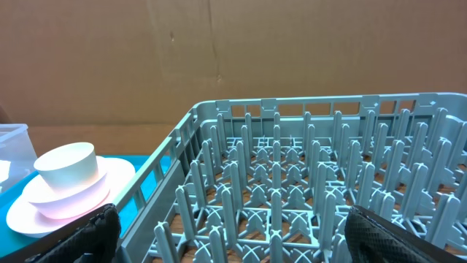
| jaw tips to the plate at column 29, row 218 forward along the gripper's axis | 18.6cm. |
| fingertips → the cup at column 68, row 164 | 32.8cm. |
| hand lateral shift for the plate at column 29, row 218 | 29.8cm to the left. |
| Cam view up-or-down from the tool axis for the plate at column 29, row 218 | Down. |
